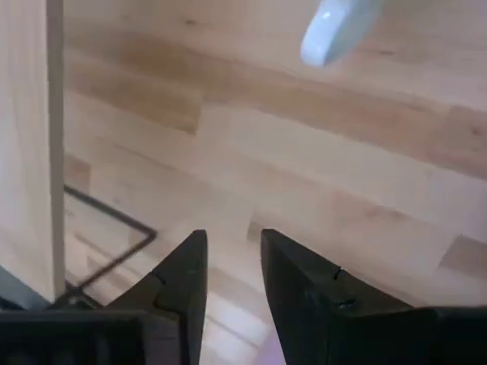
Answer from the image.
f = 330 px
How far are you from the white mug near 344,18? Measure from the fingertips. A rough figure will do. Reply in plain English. About 12 cm straight-line.
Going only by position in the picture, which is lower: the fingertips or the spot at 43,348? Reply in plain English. In the picture, the spot at 43,348 appears lower than the fingertips.
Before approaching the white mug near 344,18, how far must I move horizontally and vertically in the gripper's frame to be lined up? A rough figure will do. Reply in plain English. The gripper should go 6 cm to the right and 7 cm up.
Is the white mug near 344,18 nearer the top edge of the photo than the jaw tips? Yes.
